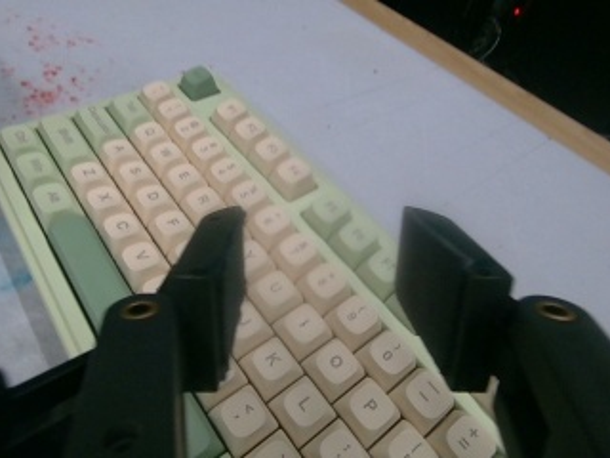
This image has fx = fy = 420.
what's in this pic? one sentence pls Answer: A green and cream mechanical keyboard sits on a pale surface, seen between two black gripper fingers.
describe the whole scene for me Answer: A keyboard with cream and green keycaps lies at an angle on a pale, bluish-grey surface with some red specks at the upper left. Two black gripper fingers reach in from the bottom of the frame. A wood-toned edge runs along the upper right, with a dark area and a small red light beyond it.
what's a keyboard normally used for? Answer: It's used for typing text and commands into a computer.
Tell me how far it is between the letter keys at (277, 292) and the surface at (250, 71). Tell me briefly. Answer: roughly 22.8 cm
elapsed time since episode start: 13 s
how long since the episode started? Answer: 13 seconds
